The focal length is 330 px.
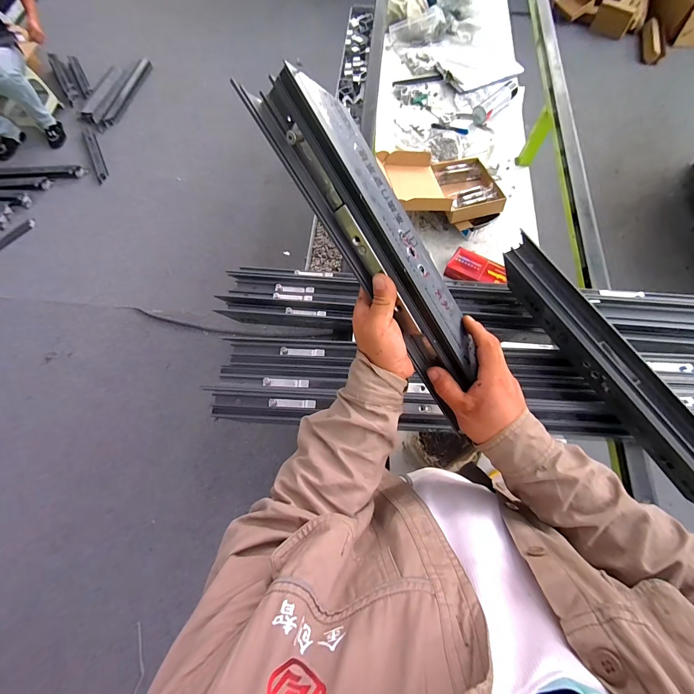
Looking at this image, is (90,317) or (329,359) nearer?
(329,359)

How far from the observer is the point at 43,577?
4.279 feet

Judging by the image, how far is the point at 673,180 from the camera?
73.39 inches

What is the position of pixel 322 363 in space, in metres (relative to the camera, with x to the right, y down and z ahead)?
(-0.046, 0.031, 0.633)

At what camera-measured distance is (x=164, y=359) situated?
165.0 cm

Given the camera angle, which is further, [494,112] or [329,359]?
[494,112]

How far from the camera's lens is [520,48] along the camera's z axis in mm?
1405

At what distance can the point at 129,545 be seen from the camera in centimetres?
134.9

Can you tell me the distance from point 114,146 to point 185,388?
1707mm

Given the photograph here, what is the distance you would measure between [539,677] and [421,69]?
1.801 meters

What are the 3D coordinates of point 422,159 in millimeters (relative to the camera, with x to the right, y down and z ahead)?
(256, -640, 1121)

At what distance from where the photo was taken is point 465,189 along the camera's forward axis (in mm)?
1046

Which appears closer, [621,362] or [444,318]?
[444,318]

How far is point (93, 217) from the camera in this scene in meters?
2.012

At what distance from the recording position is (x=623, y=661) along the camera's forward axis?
0.193m

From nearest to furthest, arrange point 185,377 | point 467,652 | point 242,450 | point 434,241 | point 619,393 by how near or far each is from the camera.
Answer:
point 467,652, point 619,393, point 434,241, point 242,450, point 185,377

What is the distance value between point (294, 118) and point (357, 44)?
122.2cm

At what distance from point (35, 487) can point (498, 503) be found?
1936 millimetres

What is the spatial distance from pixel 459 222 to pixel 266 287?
668 millimetres

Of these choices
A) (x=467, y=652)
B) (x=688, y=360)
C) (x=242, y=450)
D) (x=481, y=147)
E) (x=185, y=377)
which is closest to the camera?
(x=467, y=652)

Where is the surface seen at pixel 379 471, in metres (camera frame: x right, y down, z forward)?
(0.039, 0.147, 0.386)

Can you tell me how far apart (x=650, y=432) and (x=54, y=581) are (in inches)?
77.55

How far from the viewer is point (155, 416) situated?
157.0 centimetres
